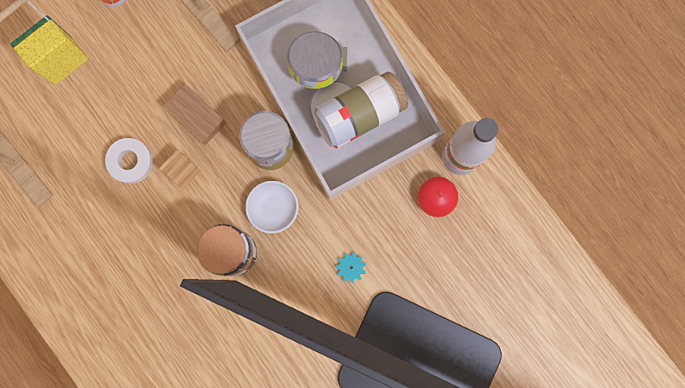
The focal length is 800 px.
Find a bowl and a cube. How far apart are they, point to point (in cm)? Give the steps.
Bowl: at (271, 207), depth ≈ 126.4 cm
Cube: at (179, 169), depth ≈ 123.3 cm
Offset in the image plane ≈ 15.2 cm
Depth offset = 126.4 − 123.3 = 3.1 cm
Straight-line distance = √(offset in the image plane² + depth offset²) = √(15.2² + 3.1²) = 15.5 cm
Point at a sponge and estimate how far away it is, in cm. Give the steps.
Pixel: (49, 51)
Edge pixels: (29, 67), (69, 35)
Span in the image = √((69 − 29)² + (67 − 35)²) = 51 px
True span ≈ 6.3 cm
Distance = focal length × true span / span in the image = 800 × 6.3 / 51 = 98.8 cm
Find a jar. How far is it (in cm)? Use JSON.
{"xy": [226, 250], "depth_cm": 111.7}
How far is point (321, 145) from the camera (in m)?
1.277
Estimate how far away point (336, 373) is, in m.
1.240
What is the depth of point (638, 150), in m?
2.101
